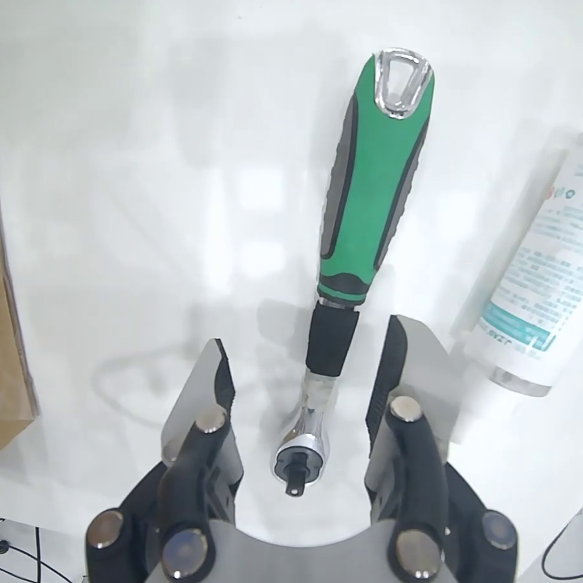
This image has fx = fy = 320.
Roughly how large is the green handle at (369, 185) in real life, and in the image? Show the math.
Physical size ≈ 9.1 cm
Edges: (341, 303), (403, 50)
Apparent size = sqrt((403 - 341)^2 + (303 - 50)^2) = 260 px
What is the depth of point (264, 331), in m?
0.163
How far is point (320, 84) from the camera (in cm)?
11.7
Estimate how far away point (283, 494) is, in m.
0.212
